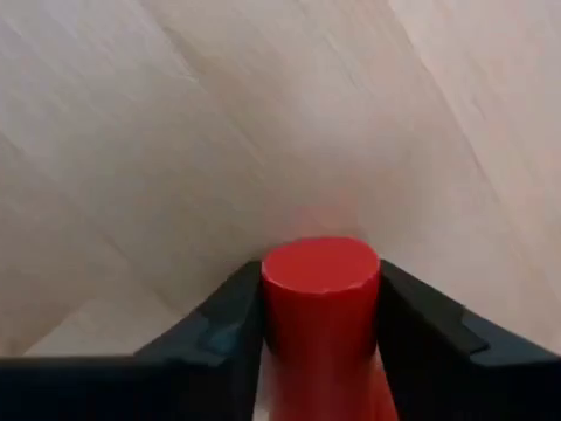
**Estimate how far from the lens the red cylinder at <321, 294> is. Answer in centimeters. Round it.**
Around 8cm.

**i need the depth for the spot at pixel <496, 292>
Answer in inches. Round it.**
It's about 5in away.

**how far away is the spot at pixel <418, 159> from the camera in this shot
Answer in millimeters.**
I'd say 102mm.

